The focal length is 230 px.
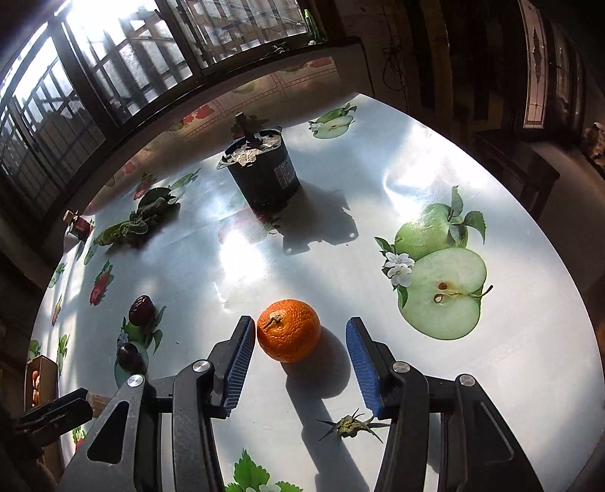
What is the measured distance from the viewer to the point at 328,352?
12.7 centimetres

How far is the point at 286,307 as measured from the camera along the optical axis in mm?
121

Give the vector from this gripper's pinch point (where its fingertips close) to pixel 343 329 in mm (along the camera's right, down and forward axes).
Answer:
(25, 4, 3)

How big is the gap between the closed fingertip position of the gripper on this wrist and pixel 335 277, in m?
0.042

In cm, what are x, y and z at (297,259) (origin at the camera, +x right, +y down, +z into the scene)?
(-0.1, -0.1, 17.2)

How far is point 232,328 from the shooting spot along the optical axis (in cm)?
15.5

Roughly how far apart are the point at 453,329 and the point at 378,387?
0.070 m

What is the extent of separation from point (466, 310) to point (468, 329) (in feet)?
0.035

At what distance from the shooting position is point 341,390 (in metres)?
0.111

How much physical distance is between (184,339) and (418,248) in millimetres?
185

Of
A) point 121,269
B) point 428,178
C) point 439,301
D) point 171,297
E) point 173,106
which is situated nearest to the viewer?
point 439,301

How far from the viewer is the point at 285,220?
202 mm

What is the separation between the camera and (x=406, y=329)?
119mm

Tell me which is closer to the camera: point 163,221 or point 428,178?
point 428,178

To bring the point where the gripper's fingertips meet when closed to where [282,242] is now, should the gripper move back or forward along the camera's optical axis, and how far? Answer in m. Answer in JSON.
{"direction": "forward", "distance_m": 0.058}

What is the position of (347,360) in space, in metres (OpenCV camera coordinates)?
(0.027, 0.056, 0.120)

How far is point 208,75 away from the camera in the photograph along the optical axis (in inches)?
28.80

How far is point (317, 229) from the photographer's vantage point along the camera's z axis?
184mm

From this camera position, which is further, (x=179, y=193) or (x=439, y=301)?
(x=179, y=193)

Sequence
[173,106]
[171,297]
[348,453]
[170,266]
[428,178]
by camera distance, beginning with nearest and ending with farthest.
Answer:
[348,453] → [428,178] → [171,297] → [170,266] → [173,106]

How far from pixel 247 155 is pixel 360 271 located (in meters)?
0.136

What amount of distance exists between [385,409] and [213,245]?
0.200m

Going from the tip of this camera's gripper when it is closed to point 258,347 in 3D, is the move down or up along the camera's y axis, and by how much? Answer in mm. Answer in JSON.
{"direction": "down", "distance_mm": 19}

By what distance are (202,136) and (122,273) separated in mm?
311

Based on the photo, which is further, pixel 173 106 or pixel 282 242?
pixel 173 106

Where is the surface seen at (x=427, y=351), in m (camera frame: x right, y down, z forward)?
(0.071, 0.049, 0.106)

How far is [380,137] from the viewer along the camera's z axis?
208 mm
